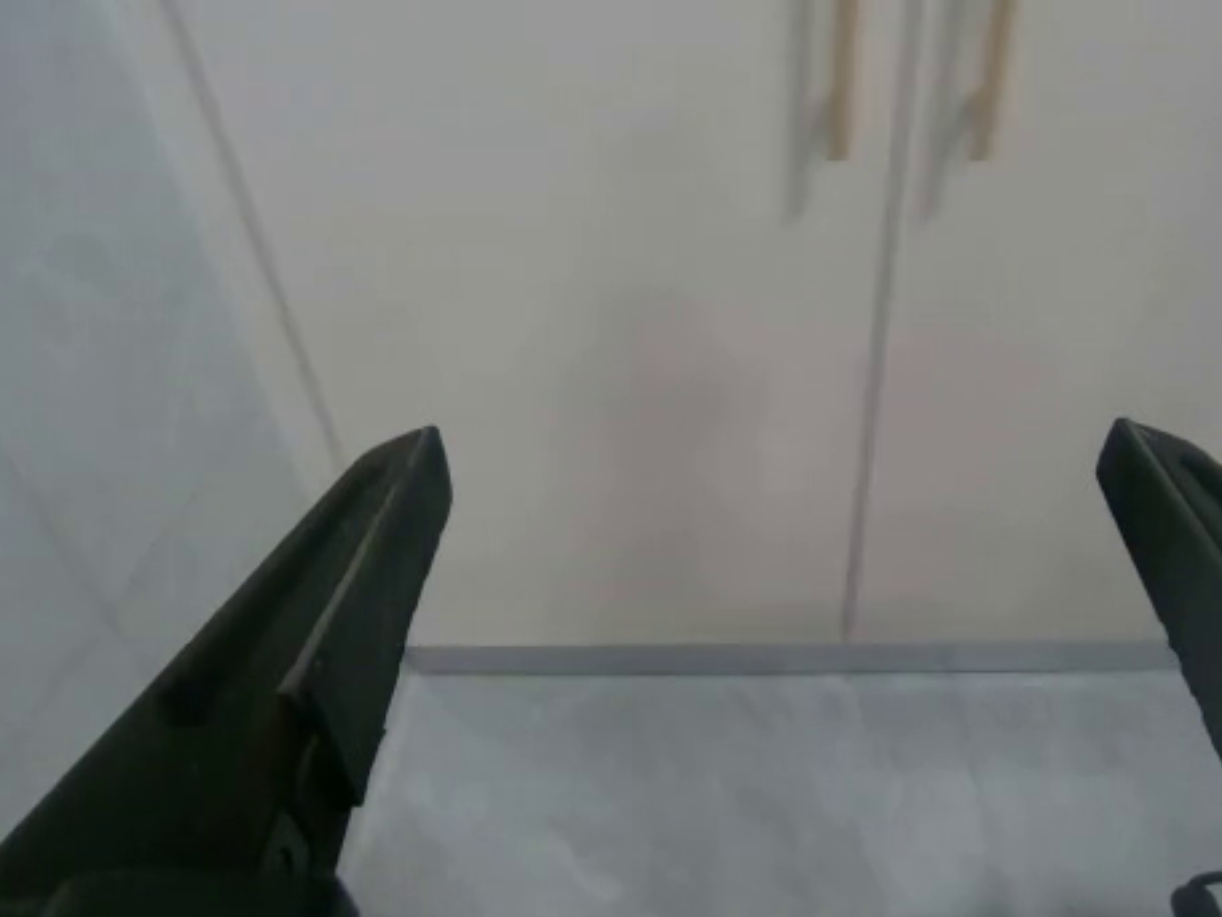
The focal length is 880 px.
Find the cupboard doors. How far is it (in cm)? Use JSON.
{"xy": [639, 320], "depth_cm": 58.3}
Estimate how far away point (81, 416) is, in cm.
45.4
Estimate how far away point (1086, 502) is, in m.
0.702
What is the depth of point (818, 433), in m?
0.647
